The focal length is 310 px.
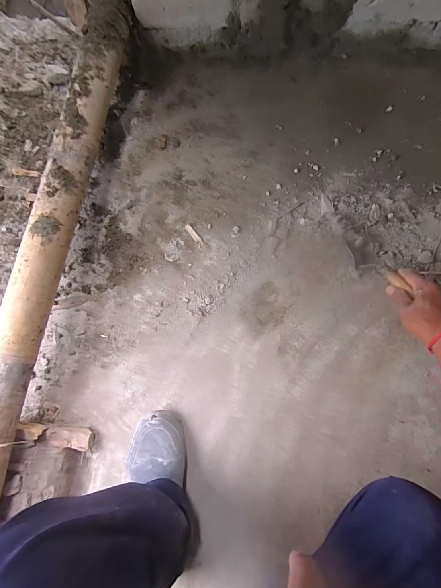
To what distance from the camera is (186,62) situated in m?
0.66

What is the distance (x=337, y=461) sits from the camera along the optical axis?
1.815ft

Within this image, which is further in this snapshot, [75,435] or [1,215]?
[1,215]

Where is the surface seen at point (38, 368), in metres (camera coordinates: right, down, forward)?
(-0.362, 0.149, 0.610)

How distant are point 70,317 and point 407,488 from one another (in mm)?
606

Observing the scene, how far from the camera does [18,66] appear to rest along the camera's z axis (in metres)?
0.66

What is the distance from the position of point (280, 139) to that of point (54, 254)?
0.50 metres

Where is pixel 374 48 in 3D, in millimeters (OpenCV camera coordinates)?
(323, -514, 644)

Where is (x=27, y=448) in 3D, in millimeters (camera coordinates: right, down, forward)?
(-345, 276, 549)

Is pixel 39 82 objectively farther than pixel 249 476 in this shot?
Yes

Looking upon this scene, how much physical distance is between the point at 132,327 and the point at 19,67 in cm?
60.9

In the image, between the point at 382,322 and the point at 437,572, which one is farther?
the point at 382,322

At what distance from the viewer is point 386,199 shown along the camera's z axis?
0.61m

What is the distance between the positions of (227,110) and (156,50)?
0.668ft

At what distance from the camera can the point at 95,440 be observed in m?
0.59

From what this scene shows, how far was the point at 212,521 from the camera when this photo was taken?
55.9 cm

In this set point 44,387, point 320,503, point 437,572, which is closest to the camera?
point 437,572

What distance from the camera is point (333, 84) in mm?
635

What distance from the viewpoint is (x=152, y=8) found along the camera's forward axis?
1.899 ft

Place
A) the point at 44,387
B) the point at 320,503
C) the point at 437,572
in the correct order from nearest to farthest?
the point at 437,572 < the point at 320,503 < the point at 44,387

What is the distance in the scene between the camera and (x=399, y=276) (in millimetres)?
514

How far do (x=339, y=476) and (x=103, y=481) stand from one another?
43.9 centimetres

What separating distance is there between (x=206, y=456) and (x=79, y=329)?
13.80 inches
